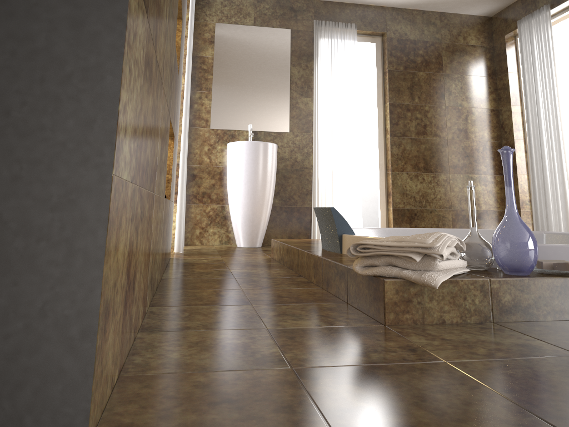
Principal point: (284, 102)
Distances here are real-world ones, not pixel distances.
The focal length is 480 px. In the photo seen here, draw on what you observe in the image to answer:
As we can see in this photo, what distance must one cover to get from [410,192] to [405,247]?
11.7 feet

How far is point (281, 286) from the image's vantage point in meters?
2.01

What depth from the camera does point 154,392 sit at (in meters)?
0.82

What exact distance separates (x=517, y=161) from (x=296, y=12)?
8.93ft

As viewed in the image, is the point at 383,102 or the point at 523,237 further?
the point at 383,102

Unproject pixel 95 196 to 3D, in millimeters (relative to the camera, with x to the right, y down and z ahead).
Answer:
(-277, 137, 703)

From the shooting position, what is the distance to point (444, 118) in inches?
199

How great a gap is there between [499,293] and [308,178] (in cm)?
326

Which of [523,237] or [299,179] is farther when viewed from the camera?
[299,179]

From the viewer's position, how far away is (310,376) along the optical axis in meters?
0.92

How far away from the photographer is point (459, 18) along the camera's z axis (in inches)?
211

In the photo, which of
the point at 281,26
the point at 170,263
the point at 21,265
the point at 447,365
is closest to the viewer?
the point at 21,265

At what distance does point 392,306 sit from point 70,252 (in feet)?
3.23

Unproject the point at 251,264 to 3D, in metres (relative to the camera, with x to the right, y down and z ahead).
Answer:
(-0.20, 0.95, 2.84)

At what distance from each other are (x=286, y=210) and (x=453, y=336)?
3367 mm

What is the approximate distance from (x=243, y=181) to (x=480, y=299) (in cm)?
286

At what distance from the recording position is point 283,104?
4758mm

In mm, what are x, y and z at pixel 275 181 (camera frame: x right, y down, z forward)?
(-82, 750, 4590)

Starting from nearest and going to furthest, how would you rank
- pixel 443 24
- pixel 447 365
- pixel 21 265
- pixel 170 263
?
1. pixel 21 265
2. pixel 447 365
3. pixel 170 263
4. pixel 443 24

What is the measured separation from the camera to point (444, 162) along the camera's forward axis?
16.3 ft

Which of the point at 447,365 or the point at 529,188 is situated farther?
the point at 529,188

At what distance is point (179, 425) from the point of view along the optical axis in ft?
2.30

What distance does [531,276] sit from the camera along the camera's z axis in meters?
1.50
